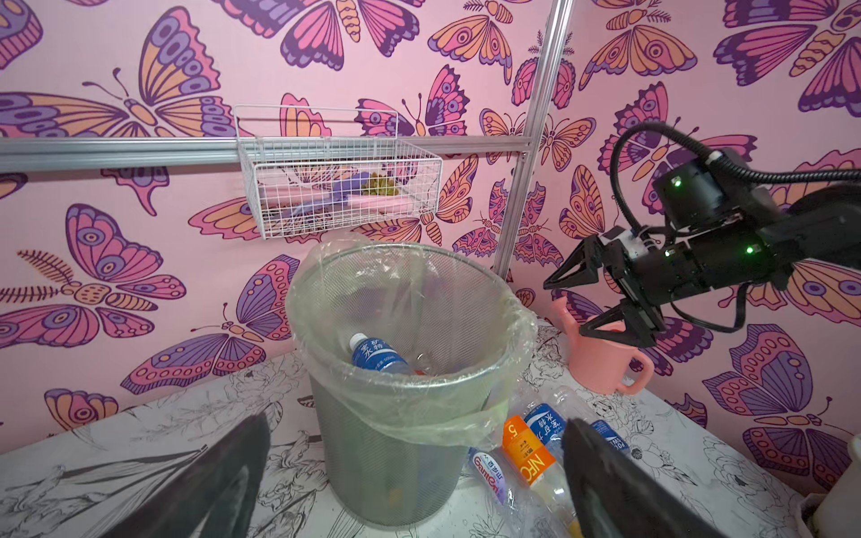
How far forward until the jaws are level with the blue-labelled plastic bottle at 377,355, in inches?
about 10.0 inches
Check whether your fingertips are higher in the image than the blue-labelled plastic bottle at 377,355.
no
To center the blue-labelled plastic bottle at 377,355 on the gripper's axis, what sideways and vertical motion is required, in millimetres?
left: 53 millimetres, then down: 204 millimetres
